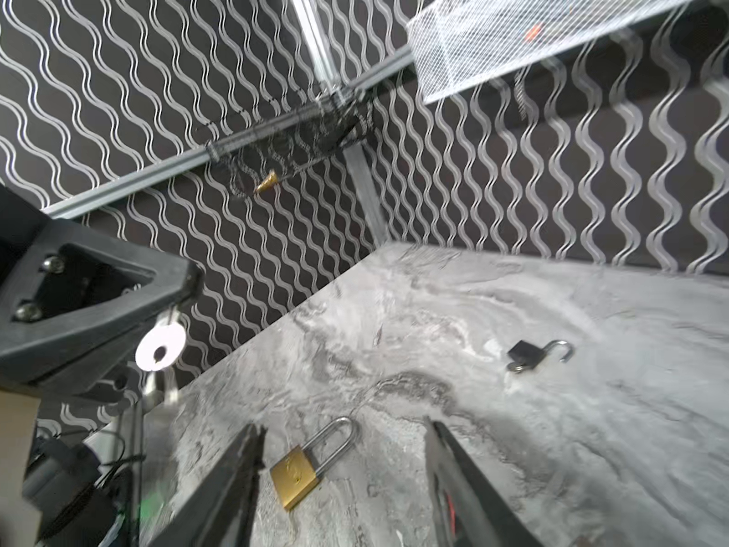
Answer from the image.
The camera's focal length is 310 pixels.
> Taking the brass padlock at (295, 475) as the closer one, how much farther is the surface at (432, 49)? Use meters. No need to be exact.
0.08
> Please tell me the depth of the key at (160, 350) as seen from the camera. Use meters. No need to be exact.
0.12
> Would you say the surface at (640, 144) lies more than 0.3 metres from where the camera is?
Yes.
> Order the surface at (332, 446) and the surface at (50, 166) by distance to the camera: which is closest?
surface at (332, 446)
> How far is the surface at (408, 243) from where the picture was taken? Use meters. No need to be exact.
0.91
